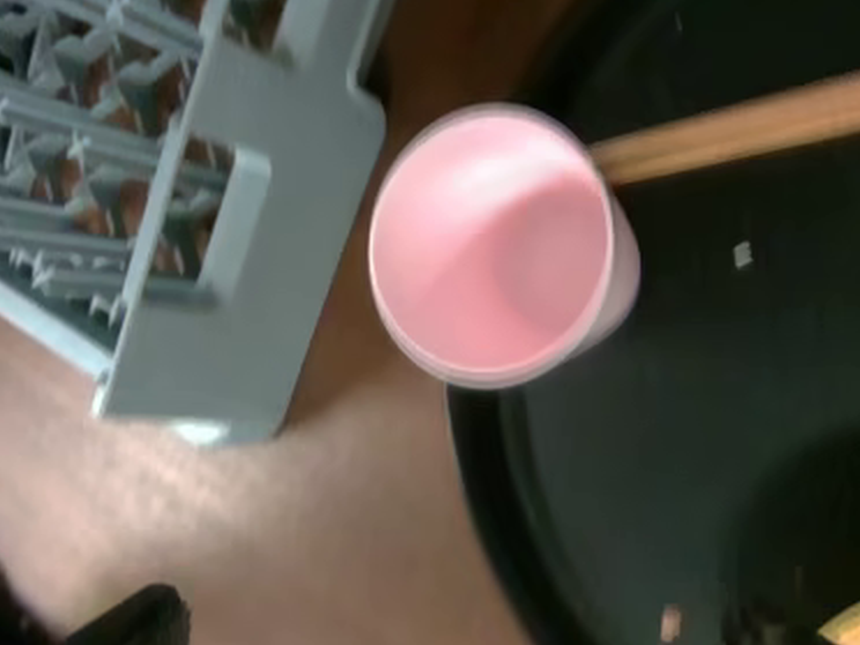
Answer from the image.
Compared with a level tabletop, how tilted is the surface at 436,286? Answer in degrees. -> 58
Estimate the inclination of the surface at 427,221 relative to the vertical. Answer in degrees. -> 32
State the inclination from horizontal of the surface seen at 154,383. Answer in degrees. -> 87
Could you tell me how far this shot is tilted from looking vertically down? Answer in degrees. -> 28
